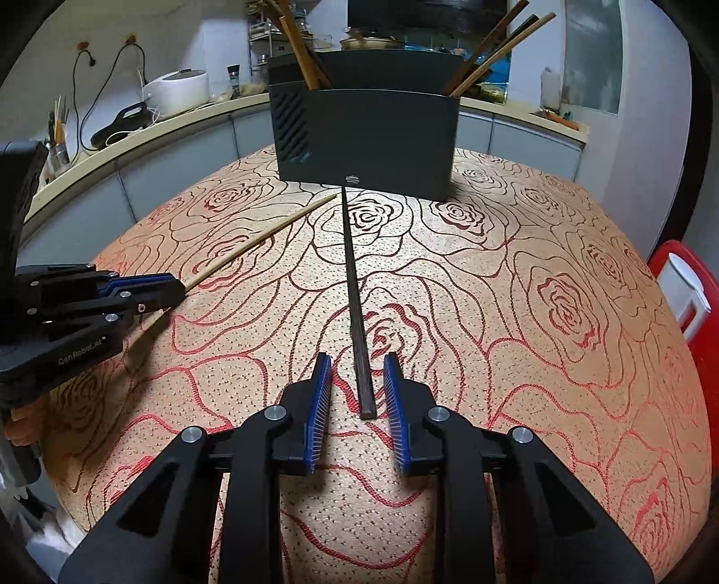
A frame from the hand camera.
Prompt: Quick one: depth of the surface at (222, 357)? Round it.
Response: Depth: 13cm.

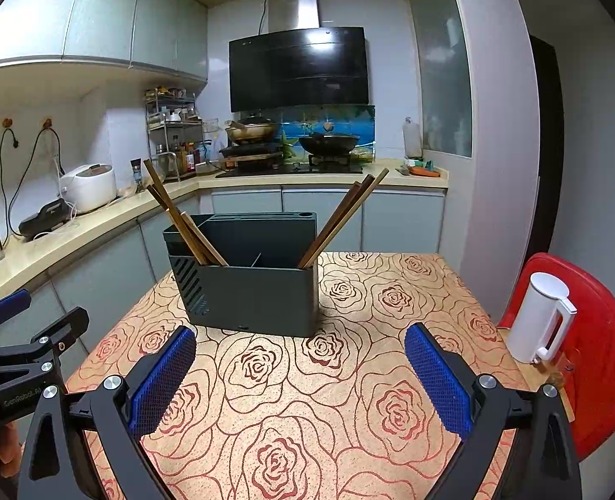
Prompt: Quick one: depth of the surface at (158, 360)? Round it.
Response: Depth: 8cm.

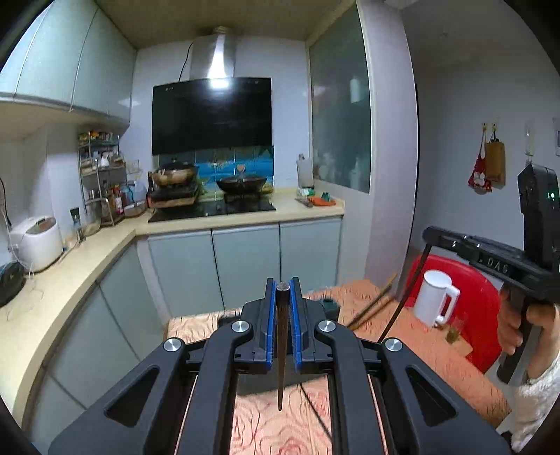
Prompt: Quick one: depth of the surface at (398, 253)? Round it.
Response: Depth: 110cm.

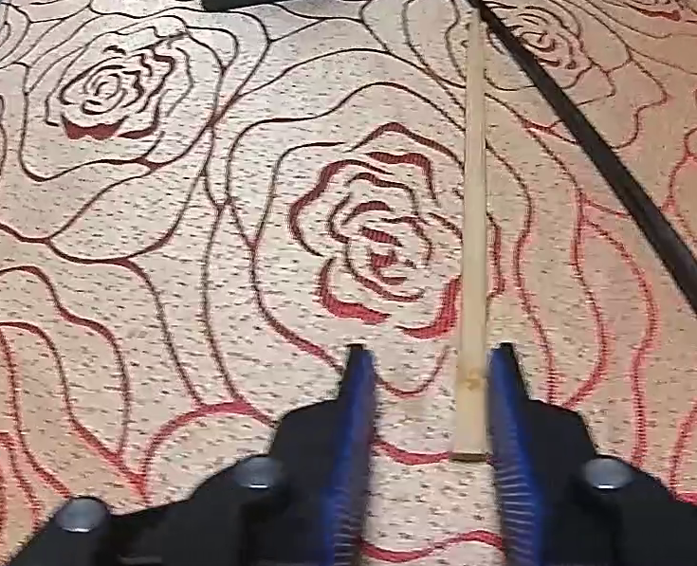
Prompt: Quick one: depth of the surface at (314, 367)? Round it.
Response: Depth: 14cm.

